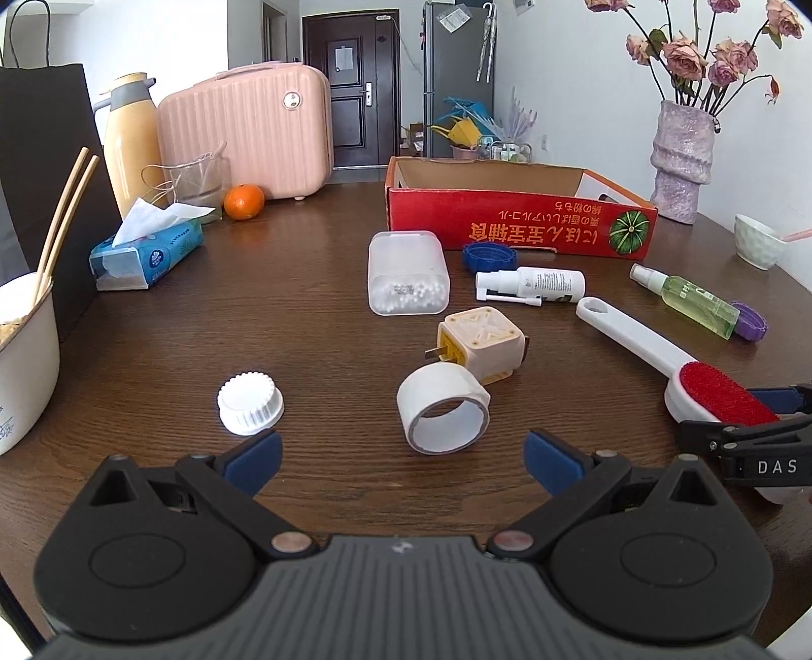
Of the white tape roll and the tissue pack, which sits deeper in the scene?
tissue pack

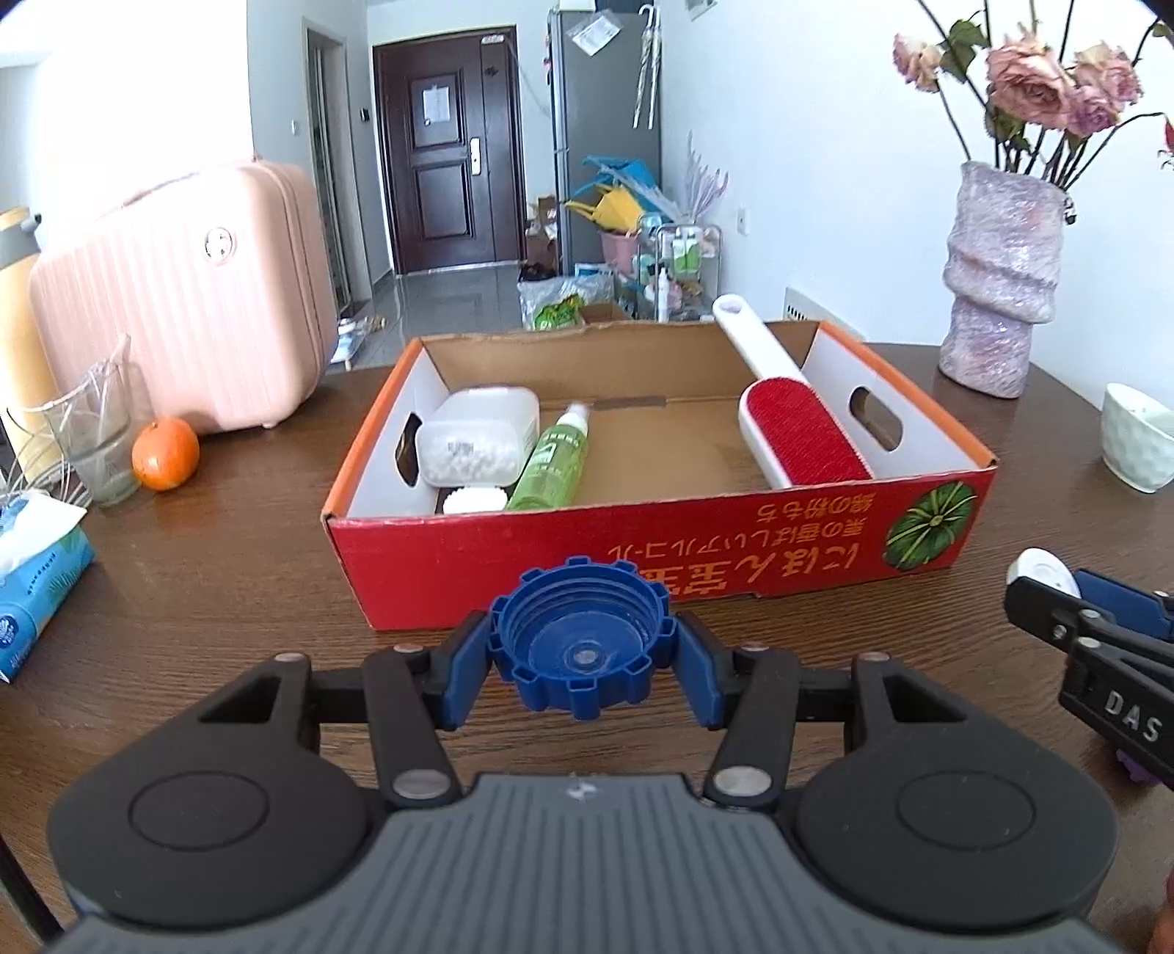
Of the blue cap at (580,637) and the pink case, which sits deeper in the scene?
pink case

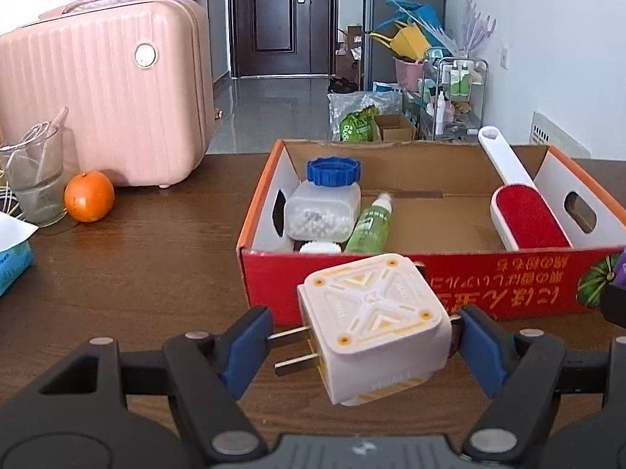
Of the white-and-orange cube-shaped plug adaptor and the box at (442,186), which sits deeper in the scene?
box

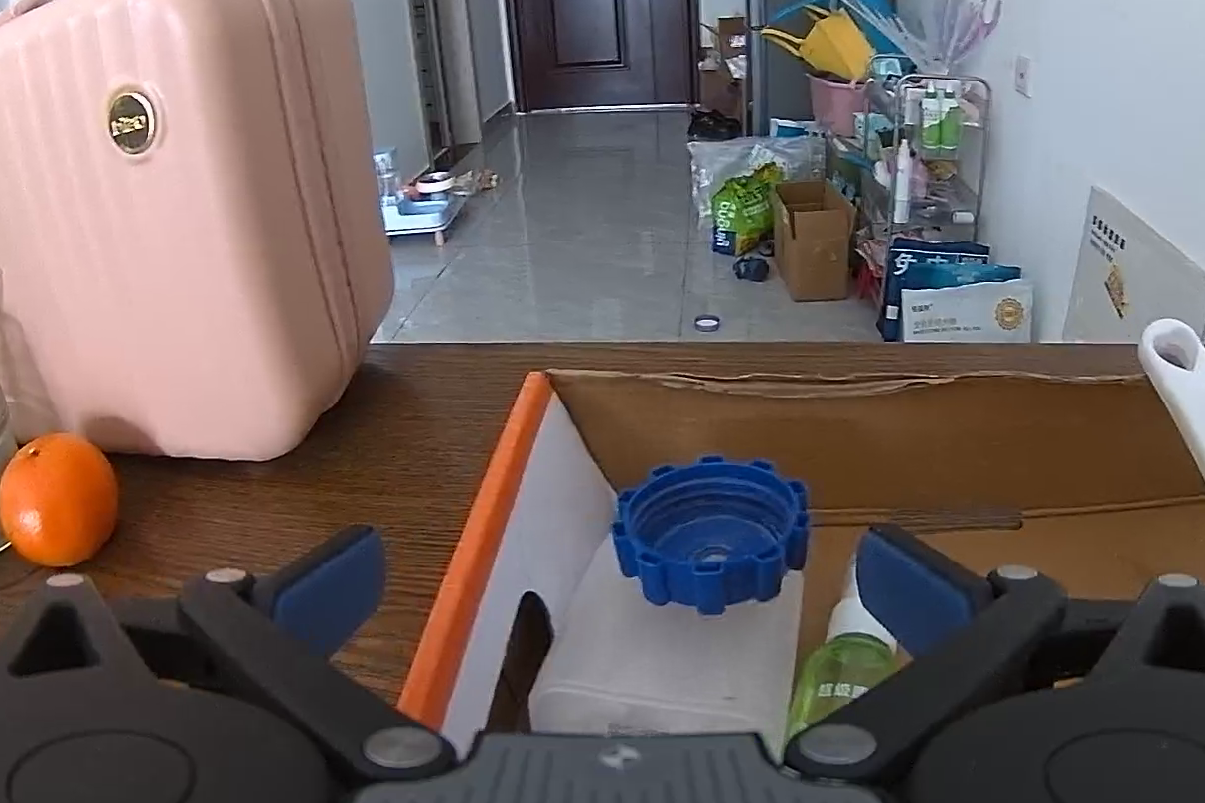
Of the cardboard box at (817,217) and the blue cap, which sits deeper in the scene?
cardboard box

